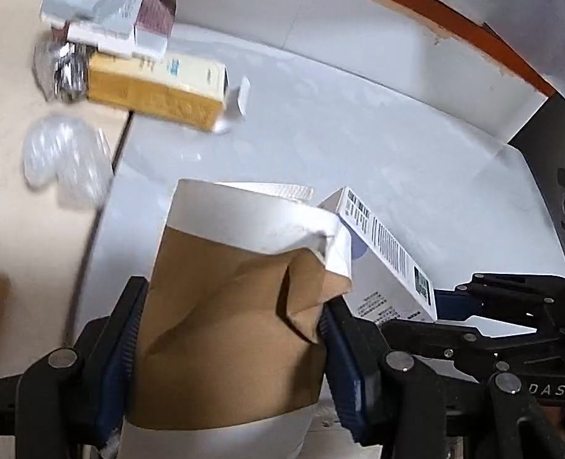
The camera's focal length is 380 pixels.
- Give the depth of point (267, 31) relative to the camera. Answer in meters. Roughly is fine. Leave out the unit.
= 0.43
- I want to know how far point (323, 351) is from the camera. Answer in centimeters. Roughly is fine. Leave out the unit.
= 10
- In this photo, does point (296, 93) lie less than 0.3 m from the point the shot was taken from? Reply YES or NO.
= NO
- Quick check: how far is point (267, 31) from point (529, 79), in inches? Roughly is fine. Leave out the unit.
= 16
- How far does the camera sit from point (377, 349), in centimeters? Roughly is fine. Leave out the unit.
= 9
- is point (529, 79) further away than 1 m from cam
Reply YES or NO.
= NO
